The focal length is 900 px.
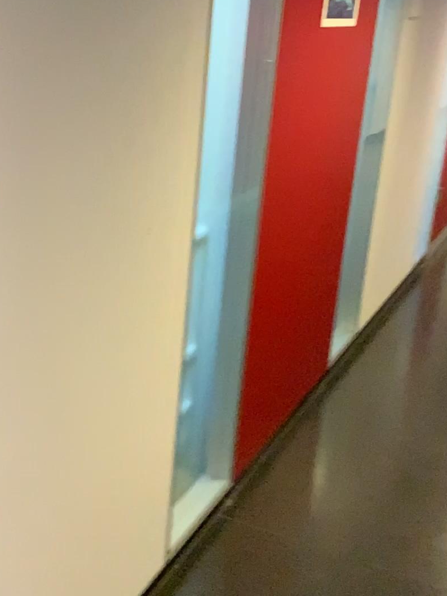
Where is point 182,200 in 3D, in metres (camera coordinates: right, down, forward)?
(-0.09, -0.21, 1.96)

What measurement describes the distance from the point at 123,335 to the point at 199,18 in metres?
0.68

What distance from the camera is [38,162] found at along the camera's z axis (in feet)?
4.81

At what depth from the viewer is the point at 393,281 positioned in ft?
15.5

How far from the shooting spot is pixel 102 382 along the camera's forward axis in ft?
6.08

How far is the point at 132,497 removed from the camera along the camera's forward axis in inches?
84.3

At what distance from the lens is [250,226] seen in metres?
2.61

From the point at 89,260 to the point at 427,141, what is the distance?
2.91m

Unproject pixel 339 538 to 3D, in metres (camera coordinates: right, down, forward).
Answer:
(0.35, 0.73, 2.72)

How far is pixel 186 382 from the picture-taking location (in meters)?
2.69

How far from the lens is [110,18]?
61.6 inches

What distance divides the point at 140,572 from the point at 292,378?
116 centimetres

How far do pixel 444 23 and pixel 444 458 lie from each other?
1.93 meters

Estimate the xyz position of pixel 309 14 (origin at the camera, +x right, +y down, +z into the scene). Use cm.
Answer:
(25, -84, 264)

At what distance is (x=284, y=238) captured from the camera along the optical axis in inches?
106

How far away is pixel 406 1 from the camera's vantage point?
3.65 m
